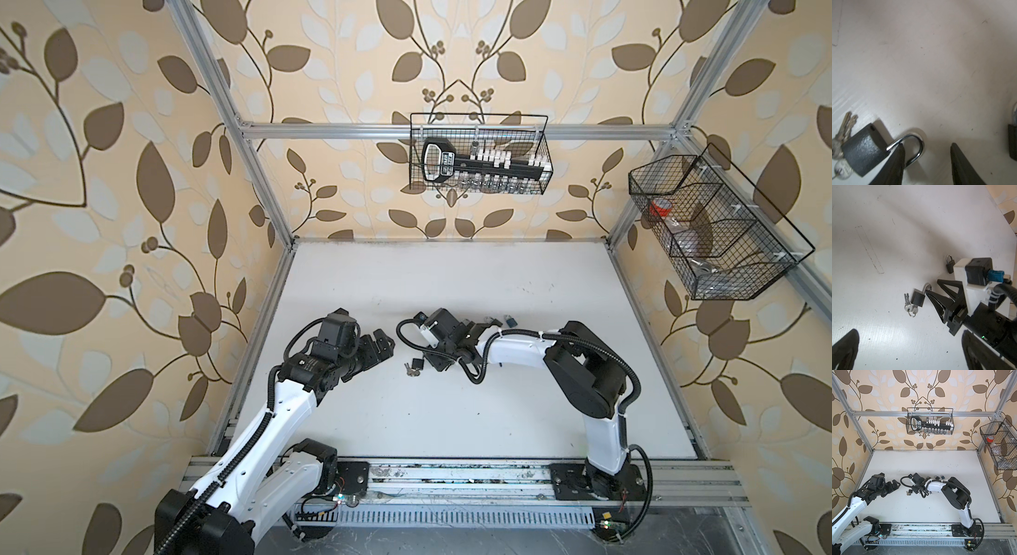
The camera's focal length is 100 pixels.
Need depth of the spot at pixel (980,317) from the camera. [cm] Just the number.

19.9

Need depth of the open padlock at (918,299) from the camera. [cm] Just the number.

25.1

Need depth of the spot at pixel (867,314) from the camera. [cm] Just the number.

18.4

